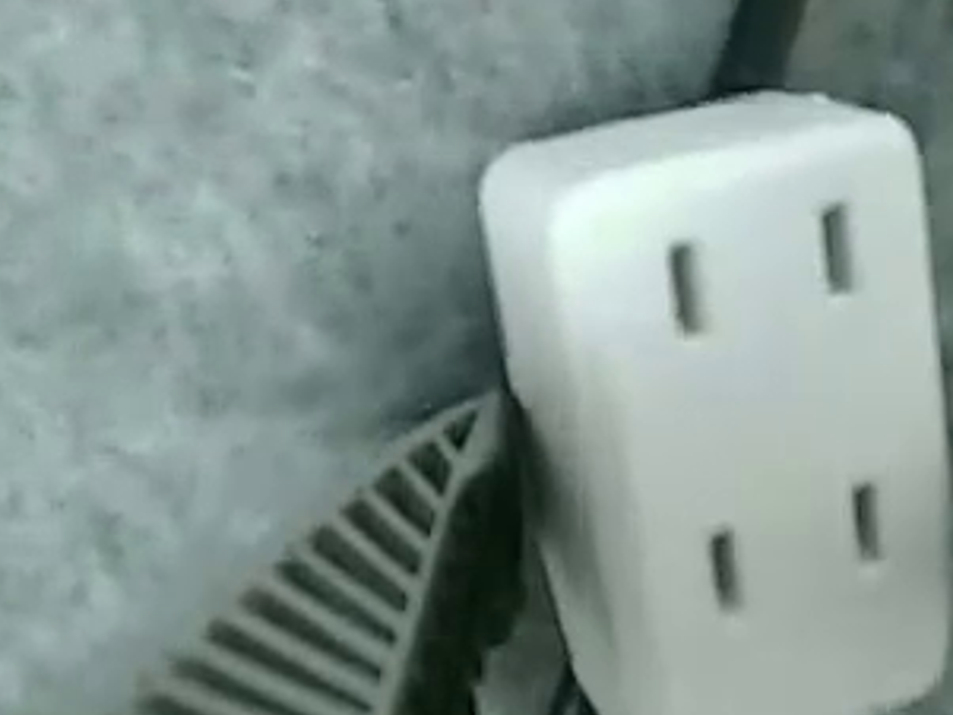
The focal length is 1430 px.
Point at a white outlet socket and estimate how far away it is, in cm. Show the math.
Location: (732, 431)
Endpoints: (539, 487), (942, 417)
Apparent span = √((942 - 539)² + (487 - 417)²) = 409 px
True span ≈ 3.7 cm
Distance from the camera = focal length · true span / apparent span = 1430 · 3.7 / 409 = 12.9 cm
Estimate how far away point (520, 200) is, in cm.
12.2
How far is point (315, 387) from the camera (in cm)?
14.3
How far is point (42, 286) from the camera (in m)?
0.137
